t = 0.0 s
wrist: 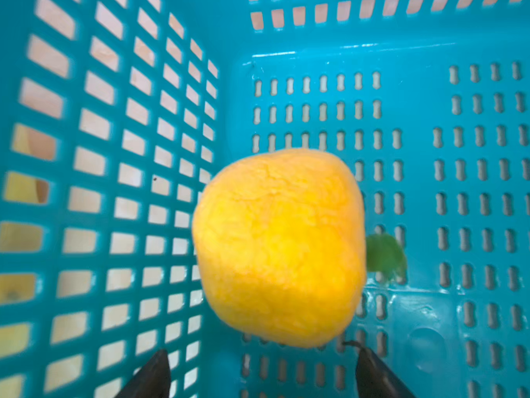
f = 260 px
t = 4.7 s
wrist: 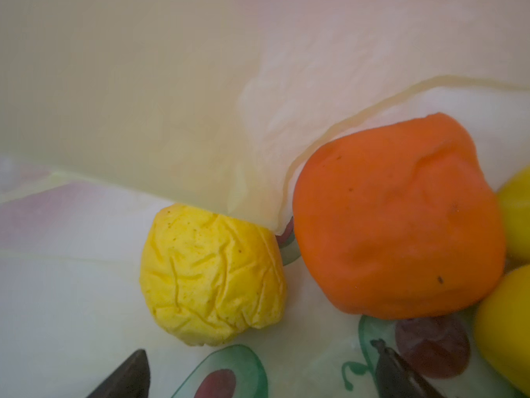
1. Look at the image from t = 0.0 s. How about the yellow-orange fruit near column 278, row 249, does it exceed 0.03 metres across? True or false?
true
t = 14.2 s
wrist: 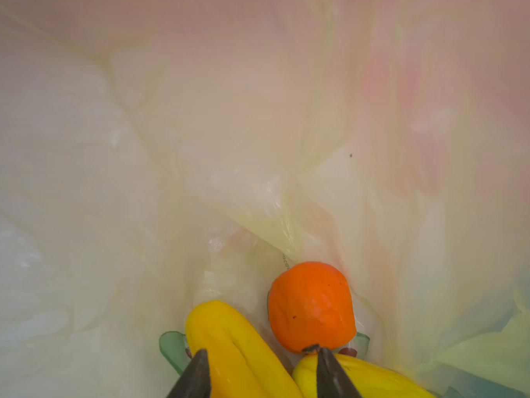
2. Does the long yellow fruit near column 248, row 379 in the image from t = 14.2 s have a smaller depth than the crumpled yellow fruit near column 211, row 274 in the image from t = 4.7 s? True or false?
false
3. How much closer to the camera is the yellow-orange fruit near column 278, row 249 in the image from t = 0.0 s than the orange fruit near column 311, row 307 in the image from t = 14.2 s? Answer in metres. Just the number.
0.137
